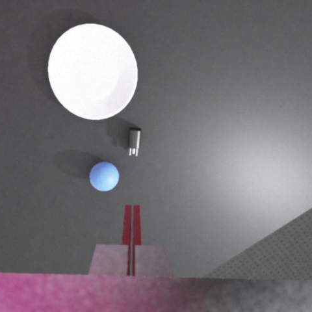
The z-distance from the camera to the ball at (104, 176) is 377 mm.
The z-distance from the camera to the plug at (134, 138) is 383 mm.
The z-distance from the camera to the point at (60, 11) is 335 mm.
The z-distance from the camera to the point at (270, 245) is 1329 mm.
